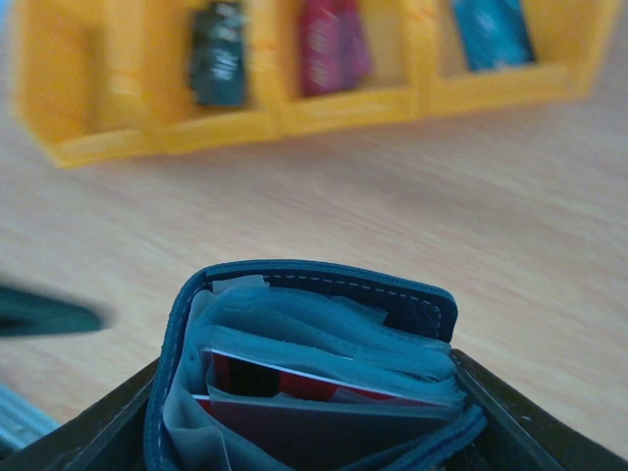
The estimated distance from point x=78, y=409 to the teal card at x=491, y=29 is 0.542 metres.
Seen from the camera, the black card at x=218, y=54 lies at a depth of 0.387 metres.
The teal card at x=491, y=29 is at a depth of 0.332 metres.
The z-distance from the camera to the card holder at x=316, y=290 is 0.088 metres.
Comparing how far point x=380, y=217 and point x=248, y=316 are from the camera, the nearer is point x=248, y=316.
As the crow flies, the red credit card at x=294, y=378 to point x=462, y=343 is 0.281 metres.
